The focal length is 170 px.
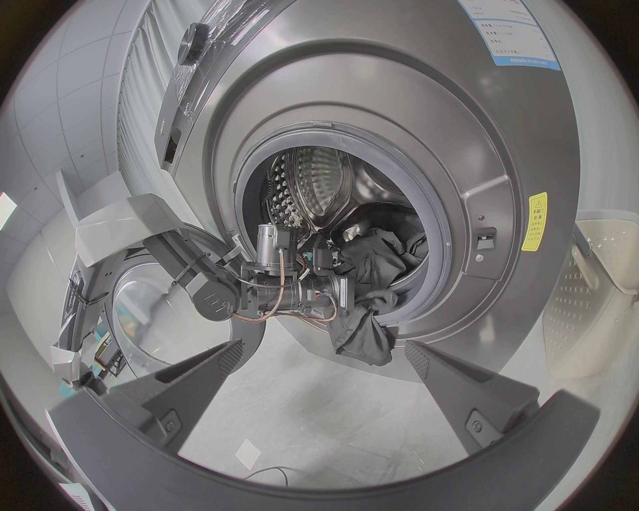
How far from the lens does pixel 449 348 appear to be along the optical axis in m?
0.23

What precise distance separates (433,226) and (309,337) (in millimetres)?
466

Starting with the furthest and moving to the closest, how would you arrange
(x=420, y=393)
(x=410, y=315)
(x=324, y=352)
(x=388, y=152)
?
(x=324, y=352) > (x=420, y=393) > (x=410, y=315) > (x=388, y=152)

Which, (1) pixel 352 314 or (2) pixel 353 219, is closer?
(1) pixel 352 314

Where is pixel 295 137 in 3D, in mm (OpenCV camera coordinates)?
(-23, -112, 144)

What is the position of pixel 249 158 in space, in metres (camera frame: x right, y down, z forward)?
(-0.085, -0.118, 0.183)

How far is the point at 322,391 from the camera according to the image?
481mm

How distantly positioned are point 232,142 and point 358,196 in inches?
13.33

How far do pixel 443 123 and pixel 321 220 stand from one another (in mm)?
489

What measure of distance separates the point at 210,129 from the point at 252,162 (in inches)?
3.35

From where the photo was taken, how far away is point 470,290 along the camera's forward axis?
0.15m

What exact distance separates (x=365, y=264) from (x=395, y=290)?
0.08 meters

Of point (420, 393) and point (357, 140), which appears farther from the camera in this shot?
point (420, 393)

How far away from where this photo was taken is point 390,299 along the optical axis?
0.27 m

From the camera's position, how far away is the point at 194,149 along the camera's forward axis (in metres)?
0.21

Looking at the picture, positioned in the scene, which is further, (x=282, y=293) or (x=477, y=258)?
(x=282, y=293)

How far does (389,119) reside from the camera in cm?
10.6

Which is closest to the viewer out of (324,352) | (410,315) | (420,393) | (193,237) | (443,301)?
(443,301)

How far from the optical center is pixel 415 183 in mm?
124

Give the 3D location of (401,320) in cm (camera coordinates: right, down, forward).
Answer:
(12.9, 10.4, 24.8)

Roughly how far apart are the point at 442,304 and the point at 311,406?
0.53m

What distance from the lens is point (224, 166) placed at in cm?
21.7

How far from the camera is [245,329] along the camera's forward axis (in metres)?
0.36
